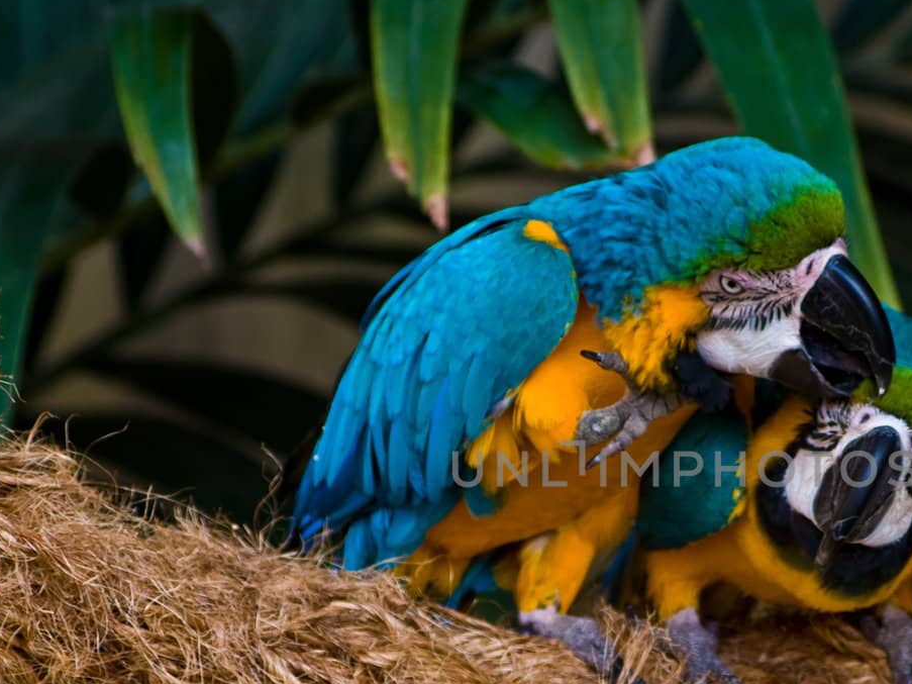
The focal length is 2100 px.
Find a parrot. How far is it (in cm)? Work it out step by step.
Pixel: (570, 361)
Edges: (303, 540), (841, 200)
Span in the image = √((841 − 303)² + (540 − 200)²) = 636 px
True span ≈ 31.4 cm
Distance = focal length × true span ÷ span in the image = 2100 × 31.4 ÷ 636 = 103.7 cm
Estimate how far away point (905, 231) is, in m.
1.265
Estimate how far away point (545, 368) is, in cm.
103.8
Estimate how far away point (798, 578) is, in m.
1.069
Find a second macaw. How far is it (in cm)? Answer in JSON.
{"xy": [834, 512], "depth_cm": 103.5}
